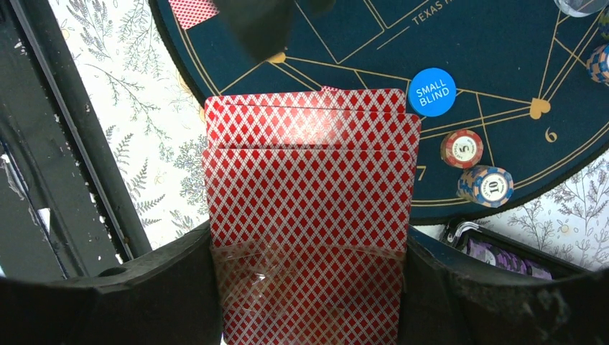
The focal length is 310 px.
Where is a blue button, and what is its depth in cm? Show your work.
Location: (432, 91)
Edge pixels: (431, 68), (431, 116)
Size in the image = 116 − 68 = 48 px
Physical size ≈ 5.0 cm
Distance = focal length × physical size ÷ size in the image = 310 × 5.0 ÷ 48 = 32.3 cm
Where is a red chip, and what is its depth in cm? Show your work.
Location: (462, 149)
Edge pixels: (441, 149), (482, 149)
Size in the image = 482 − 441 = 41 px
Physical size ≈ 4.3 cm
Distance = focal length × physical size ÷ size in the image = 310 × 4.3 ÷ 41 = 32.5 cm
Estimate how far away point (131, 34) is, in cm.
31.6
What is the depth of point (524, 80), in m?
0.331
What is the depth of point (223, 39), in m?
0.315
